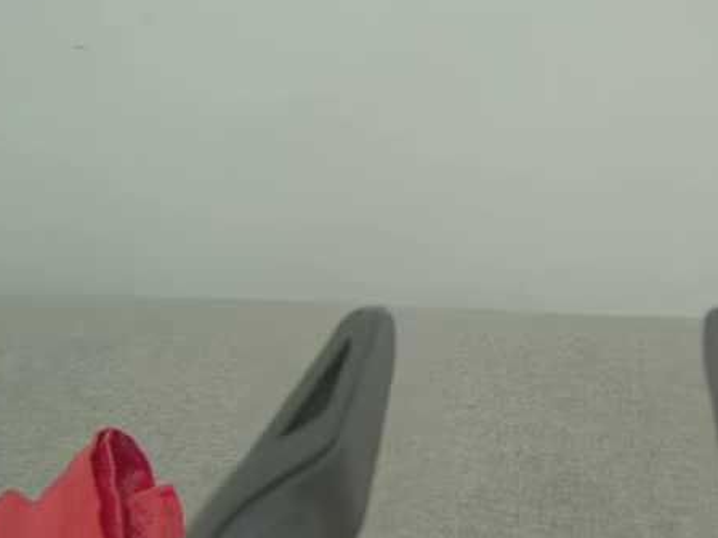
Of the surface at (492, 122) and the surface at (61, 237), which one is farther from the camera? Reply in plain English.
My answer is the surface at (61, 237).
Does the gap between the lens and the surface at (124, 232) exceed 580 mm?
Yep
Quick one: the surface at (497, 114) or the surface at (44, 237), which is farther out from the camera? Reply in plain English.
It's the surface at (44, 237).
